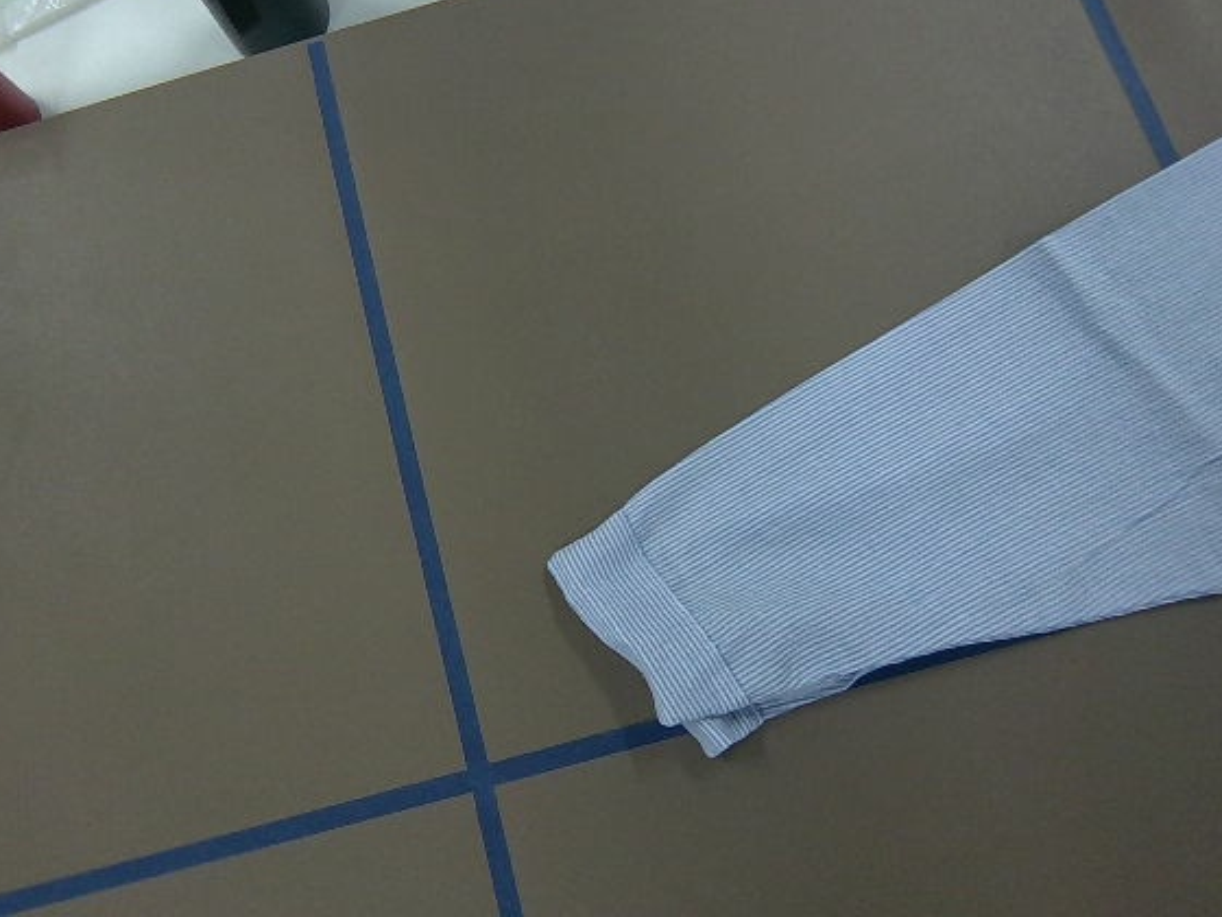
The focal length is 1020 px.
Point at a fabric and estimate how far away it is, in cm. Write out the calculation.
Location: (1026, 463)
Opposite edges: (893, 329), (1061, 625)
Size in pixels = √((1061 − 893)² + (625 − 329)²) = 340 px
Actual size ≈ 15.3 cm
Depth = focal length × actual size ÷ size in pixels = 1020 × 15.3 ÷ 340 = 45.9 cm
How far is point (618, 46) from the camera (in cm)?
54.6
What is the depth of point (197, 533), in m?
0.503
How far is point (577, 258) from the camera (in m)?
0.519
